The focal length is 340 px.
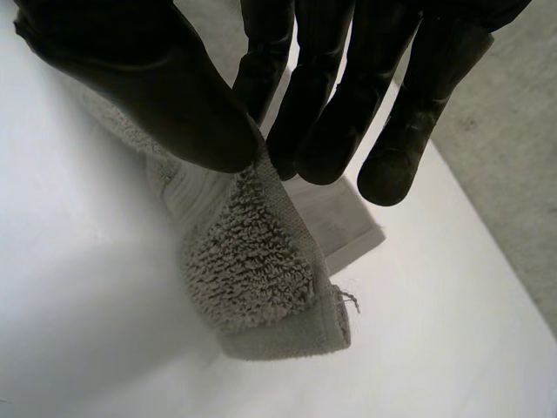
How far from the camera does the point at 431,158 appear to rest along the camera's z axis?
641mm

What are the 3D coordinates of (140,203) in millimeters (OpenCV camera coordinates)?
(-100, -2, 254)

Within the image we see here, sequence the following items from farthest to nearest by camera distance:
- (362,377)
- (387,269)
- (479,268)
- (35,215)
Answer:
(479,268) > (387,269) > (362,377) > (35,215)

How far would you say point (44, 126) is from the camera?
0.788 ft

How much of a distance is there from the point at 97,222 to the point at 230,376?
0.140 m

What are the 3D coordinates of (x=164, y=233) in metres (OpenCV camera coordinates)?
(-0.082, 0.020, 0.254)

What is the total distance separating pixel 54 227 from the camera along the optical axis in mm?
215

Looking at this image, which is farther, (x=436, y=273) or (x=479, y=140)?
(x=479, y=140)

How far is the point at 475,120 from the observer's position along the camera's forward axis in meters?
0.627

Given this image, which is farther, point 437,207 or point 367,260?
point 437,207

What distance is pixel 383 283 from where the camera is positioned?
0.378 m

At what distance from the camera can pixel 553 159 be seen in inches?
21.97

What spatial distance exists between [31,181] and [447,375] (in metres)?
0.426

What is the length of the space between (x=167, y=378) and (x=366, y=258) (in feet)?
0.802

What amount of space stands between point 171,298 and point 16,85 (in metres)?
0.188

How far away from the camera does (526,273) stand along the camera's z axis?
0.614m

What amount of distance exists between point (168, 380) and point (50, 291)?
8.9 centimetres

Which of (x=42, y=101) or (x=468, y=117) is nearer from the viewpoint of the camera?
(x=42, y=101)

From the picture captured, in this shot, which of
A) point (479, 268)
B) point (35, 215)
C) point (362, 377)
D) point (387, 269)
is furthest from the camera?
point (479, 268)

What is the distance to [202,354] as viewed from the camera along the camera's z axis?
232 millimetres

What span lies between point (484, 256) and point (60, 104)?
2.064 feet

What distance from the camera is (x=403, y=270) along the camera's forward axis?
1.351ft

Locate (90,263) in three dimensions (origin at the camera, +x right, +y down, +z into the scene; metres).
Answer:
(-0.118, 0.037, 0.218)
